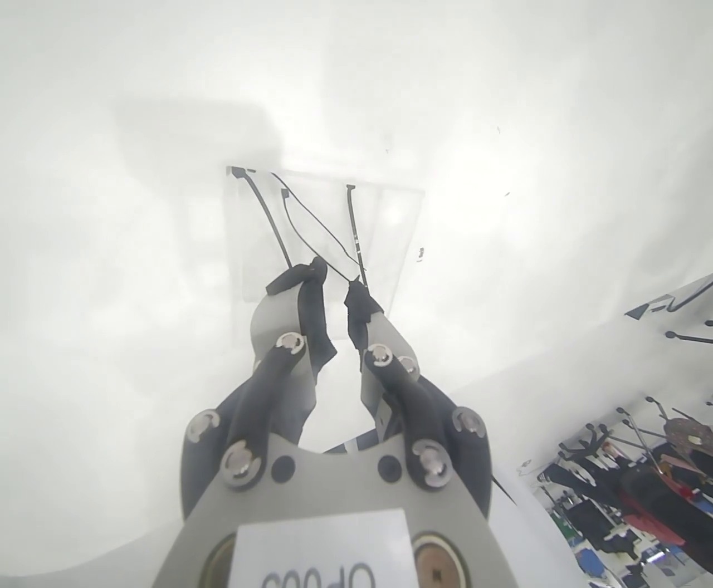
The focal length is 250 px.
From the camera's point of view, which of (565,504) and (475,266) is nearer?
(475,266)

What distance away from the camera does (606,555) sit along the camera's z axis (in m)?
3.558

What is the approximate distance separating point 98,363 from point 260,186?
0.524ft

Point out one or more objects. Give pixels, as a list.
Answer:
- clear tray [401, 221]
- black zip ties [352, 221]

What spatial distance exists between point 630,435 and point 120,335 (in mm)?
4830

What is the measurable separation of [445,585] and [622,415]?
458.9 centimetres

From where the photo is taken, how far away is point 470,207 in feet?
0.610

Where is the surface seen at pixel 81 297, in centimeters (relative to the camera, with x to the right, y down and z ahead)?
(-15.1, 0.3, 14.3)

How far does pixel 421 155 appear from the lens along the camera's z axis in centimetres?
15.7

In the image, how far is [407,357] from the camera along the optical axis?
0.093 m

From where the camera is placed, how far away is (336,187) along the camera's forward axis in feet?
0.501

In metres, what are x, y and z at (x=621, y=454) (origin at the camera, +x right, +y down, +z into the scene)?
(3.331, 1.934, 2.962)

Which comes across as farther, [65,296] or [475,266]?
[475,266]

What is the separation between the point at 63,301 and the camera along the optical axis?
142 millimetres

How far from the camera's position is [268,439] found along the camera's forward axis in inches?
2.58

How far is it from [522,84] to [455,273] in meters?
0.128

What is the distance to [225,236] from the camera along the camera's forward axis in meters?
0.149

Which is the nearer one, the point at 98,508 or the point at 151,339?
the point at 151,339
